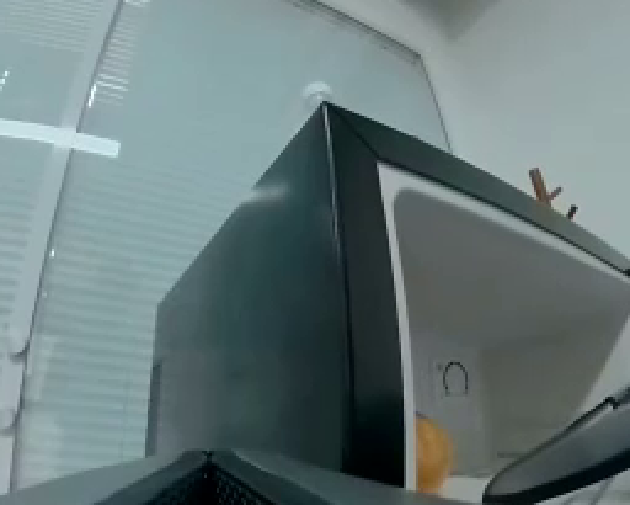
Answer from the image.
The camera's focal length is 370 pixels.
Measured from the camera, the spot at x=510, y=149 is 132.7 cm away.
Relative to the camera, the spot at x=79, y=77 sits at a depth of 59.6 cm.
The z-distance from the camera to the spot at x=188, y=70 is 75.1 cm.
